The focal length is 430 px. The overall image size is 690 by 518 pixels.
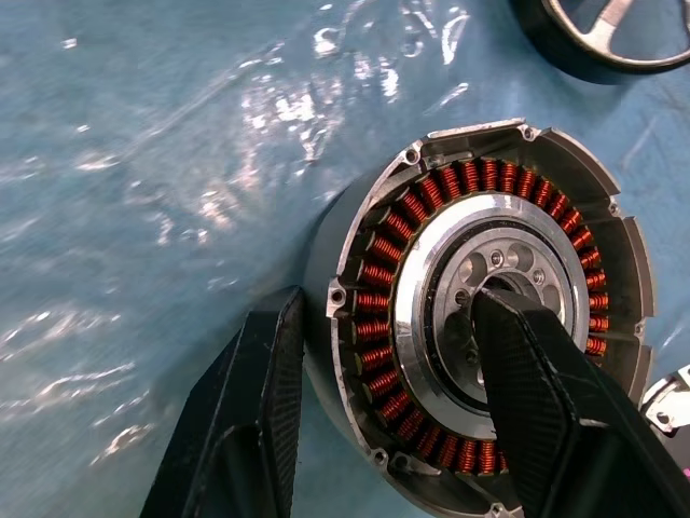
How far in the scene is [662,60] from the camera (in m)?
0.15

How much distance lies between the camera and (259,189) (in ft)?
0.35

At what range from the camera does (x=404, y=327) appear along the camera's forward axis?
0.318 feet

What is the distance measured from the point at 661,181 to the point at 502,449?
0.488 feet

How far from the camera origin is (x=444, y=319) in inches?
3.91

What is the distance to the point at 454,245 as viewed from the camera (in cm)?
10.1

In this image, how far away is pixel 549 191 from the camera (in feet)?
0.37

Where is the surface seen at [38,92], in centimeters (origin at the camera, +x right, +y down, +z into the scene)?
(-6.4, -3.6, 8.9)

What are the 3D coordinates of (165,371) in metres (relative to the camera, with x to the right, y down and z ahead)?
(-0.041, 0.026, 0.099)

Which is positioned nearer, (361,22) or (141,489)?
(141,489)

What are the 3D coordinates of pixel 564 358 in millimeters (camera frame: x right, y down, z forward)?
(37, 16, 70)

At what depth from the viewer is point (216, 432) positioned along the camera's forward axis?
0.06 metres

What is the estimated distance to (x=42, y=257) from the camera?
90 mm

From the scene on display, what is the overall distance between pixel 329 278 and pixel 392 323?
0.02 metres

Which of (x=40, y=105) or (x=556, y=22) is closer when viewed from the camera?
(x=40, y=105)

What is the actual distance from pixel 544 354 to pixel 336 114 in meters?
0.08

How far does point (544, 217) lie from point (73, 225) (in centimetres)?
11.2

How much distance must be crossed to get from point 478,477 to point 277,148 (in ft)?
0.31

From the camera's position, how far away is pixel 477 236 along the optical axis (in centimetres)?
10.2

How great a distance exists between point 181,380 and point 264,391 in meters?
0.04

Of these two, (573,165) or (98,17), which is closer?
(98,17)
